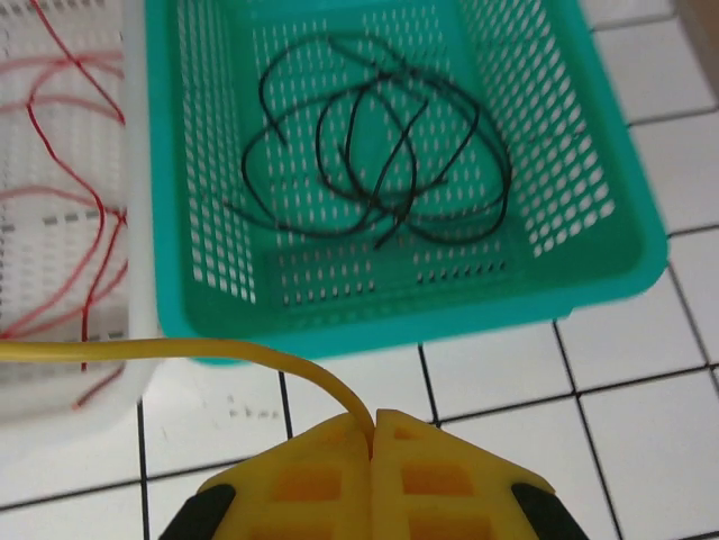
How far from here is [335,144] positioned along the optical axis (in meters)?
0.36

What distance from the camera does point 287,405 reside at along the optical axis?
0.31 m

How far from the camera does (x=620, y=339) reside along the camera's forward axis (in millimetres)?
319

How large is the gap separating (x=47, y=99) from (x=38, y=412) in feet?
0.93

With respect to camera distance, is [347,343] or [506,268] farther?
[506,268]

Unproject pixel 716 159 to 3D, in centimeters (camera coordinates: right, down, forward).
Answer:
(29.3, -9.5, 36.1)

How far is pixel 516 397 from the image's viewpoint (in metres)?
0.31

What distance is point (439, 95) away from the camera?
1.204 ft

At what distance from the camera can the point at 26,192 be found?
34.5cm

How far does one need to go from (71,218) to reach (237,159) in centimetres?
13.7

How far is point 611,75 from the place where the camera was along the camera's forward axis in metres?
0.39

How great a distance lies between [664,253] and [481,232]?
0.416 feet

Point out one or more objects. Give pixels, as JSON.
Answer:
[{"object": "black cables", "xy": [388, 203]}]

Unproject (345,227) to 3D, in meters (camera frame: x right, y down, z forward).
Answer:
(-0.010, -0.035, 0.336)

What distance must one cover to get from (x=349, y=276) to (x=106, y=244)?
186 millimetres

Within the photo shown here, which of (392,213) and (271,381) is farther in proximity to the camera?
(392,213)

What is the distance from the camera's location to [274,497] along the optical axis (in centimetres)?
6.5

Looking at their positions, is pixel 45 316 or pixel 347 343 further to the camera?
pixel 45 316
